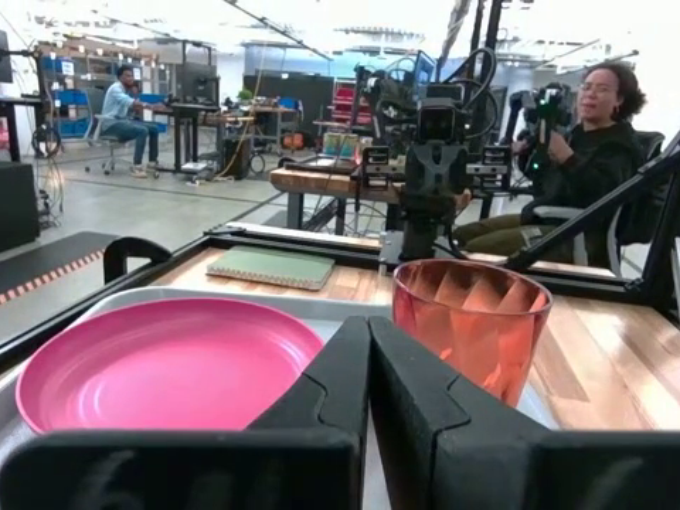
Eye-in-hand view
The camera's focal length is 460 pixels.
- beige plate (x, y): not in frame
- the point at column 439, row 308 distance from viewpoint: 241 millimetres
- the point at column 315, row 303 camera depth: 556 millimetres
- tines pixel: not visible
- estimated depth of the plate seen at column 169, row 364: 435 millimetres
